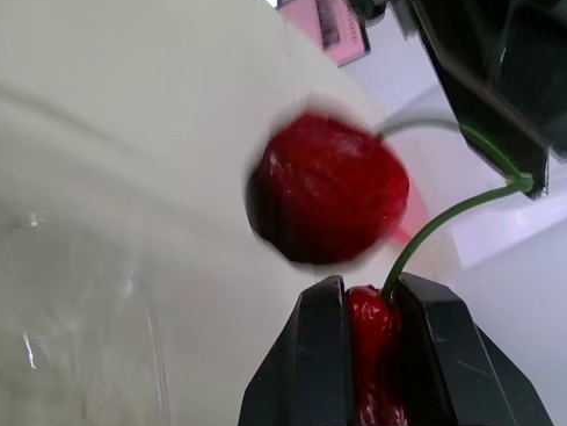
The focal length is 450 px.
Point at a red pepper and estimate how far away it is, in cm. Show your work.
Pixel: (326, 193)
Opposite edges: (267, 146), (382, 238)
Apparent size = sqrt((382 - 267)^2 + (238 - 146)^2) = 147 px
Physical size ≈ 2.8 cm
Distance = focal length * physical size / apparent size = 450 * 2.8 / 147 = 8.6 cm
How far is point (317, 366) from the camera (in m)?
0.06
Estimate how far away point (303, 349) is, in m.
0.07
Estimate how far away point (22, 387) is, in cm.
19.2
